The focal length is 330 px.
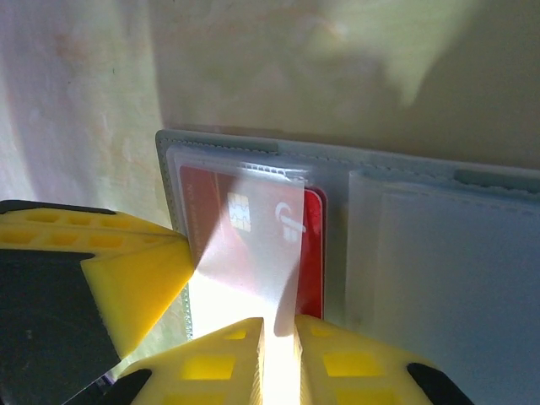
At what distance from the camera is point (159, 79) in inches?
4.57

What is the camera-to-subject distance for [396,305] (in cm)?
7.6

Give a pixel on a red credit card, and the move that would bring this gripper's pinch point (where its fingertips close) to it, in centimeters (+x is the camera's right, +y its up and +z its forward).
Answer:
[313,245], offset (0.8, 2.6, -1.2)

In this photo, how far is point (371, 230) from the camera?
0.238 feet

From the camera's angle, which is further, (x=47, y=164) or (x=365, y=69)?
(x=47, y=164)

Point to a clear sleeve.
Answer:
(253, 253)

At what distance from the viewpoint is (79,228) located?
112mm

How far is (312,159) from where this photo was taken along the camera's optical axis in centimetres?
8.0

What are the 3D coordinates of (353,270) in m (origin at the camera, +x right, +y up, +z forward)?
(0.020, -0.016, 0.079)

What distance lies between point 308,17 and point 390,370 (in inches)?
2.96

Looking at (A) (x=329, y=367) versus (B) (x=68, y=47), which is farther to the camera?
(B) (x=68, y=47)

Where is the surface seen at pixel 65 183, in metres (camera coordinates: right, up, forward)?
(-0.143, 0.014, 0.226)

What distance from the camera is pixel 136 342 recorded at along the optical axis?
103 millimetres

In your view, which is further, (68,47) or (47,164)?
(47,164)

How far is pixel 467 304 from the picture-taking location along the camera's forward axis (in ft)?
0.217

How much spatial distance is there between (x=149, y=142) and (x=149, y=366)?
0.094 m

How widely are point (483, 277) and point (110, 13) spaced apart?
0.478ft

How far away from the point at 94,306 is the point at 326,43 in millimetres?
93

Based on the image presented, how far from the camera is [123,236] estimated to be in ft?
0.365
